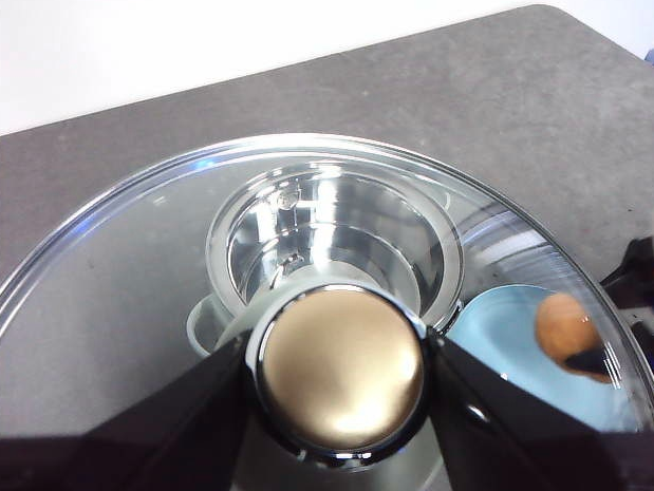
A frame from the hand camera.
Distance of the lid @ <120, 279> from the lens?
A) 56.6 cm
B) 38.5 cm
A) 56.6 cm
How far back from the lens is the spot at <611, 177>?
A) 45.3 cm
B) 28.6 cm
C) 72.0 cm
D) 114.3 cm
C) 72.0 cm
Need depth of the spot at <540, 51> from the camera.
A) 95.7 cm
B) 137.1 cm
A) 95.7 cm
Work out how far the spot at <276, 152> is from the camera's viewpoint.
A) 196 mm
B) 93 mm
A) 196 mm
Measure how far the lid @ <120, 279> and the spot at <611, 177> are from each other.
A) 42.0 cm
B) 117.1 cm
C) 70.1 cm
C) 70.1 cm
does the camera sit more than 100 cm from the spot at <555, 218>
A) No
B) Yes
A) No
